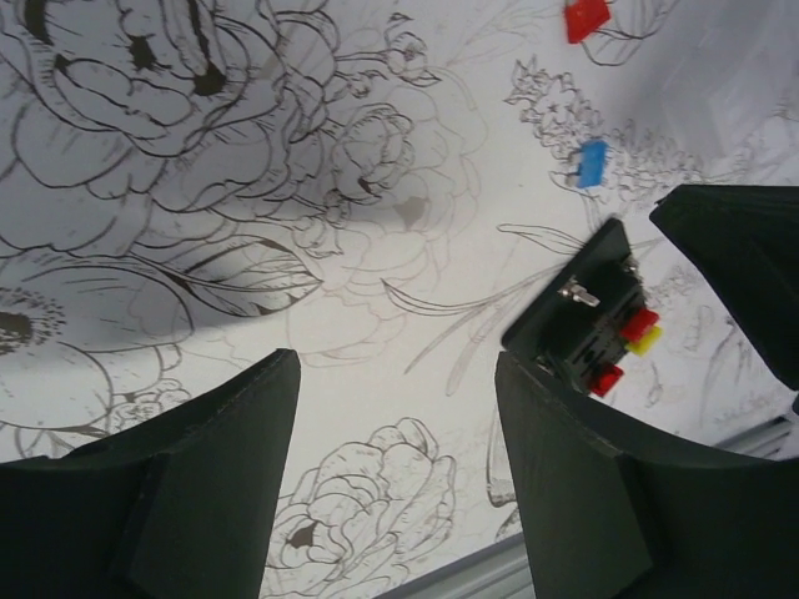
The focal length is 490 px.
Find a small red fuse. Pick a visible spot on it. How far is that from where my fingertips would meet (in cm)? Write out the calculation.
Where the fingertips would meet: at (379, 360), depth ≈ 15.0 cm
Small red fuse: at (644, 318), depth ≈ 24.8 cm
Ahead = object depth - fingertip depth = 24.8 - 15.0 = 9.8 cm
Right of the fingertips ≈ 13.1 cm
Down from the fingertips ≈ -0.9 cm
Total distance = √(ahead² + right² + down²) = √(9.8² + 13.1² + (-0.9)²) = 16.4 cm
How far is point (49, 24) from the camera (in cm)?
10.4
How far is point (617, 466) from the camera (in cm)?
6.4
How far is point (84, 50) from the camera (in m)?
0.11
